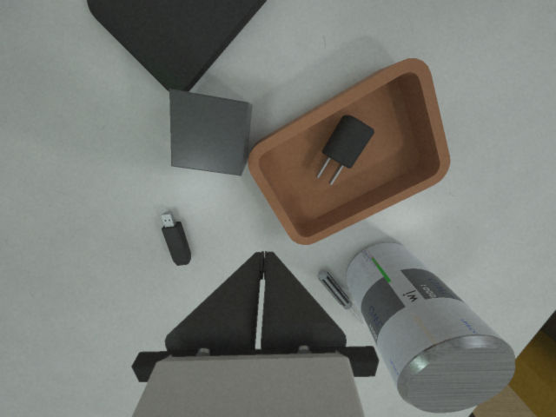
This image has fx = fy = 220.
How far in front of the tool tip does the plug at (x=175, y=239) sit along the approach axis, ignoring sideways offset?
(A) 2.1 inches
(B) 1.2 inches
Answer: (A) 2.1 inches
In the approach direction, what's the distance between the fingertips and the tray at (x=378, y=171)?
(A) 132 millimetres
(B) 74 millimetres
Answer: (B) 74 millimetres
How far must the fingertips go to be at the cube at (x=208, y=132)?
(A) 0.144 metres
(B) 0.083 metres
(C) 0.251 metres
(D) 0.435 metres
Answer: (B) 0.083 metres
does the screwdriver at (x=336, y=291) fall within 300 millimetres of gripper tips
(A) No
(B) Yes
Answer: (B) Yes
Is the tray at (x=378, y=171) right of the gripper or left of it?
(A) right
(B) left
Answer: (A) right
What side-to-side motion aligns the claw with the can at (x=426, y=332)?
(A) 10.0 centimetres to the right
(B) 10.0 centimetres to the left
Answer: (A) 10.0 centimetres to the right
